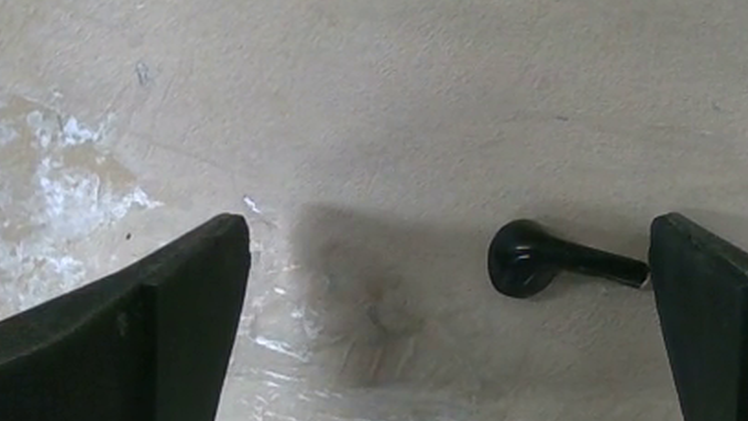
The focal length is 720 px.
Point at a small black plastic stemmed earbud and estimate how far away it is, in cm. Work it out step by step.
Location: (525, 259)
Opposite edges: (488, 259), (631, 259)
Apparent size = 631 - 488 = 143 px
Actual size ≈ 3.0 cm
Depth = focal length × actual size / apparent size = 720 × 3.0 / 143 = 15.1 cm
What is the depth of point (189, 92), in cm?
17.5
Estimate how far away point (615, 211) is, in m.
0.155
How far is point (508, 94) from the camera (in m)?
0.161
